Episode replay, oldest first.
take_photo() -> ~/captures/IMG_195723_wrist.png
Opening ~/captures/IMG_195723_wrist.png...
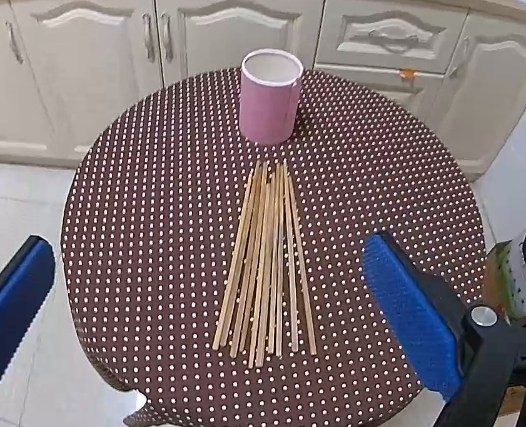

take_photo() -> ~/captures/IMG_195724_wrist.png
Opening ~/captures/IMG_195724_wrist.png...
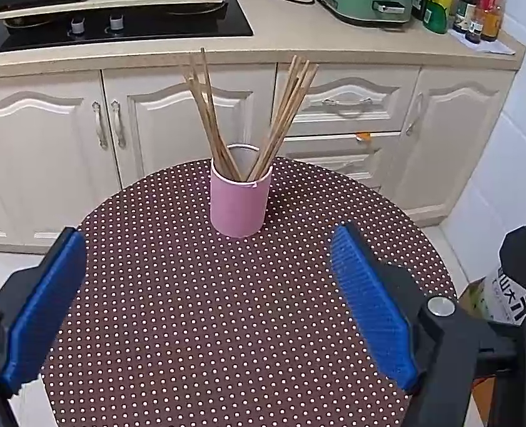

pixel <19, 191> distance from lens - 98.0cm
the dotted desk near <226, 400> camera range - 39.6cm
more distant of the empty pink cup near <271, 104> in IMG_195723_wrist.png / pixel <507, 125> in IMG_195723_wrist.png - pixel <507, 125> in IMG_195723_wrist.png
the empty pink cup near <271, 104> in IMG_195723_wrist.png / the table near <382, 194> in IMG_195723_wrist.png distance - 19.3cm
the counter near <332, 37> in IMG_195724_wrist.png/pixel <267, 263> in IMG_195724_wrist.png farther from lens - the counter near <332, 37> in IMG_195724_wrist.png
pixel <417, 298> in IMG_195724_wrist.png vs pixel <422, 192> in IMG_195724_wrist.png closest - pixel <417, 298> in IMG_195724_wrist.png
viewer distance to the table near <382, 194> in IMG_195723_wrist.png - 50.7cm
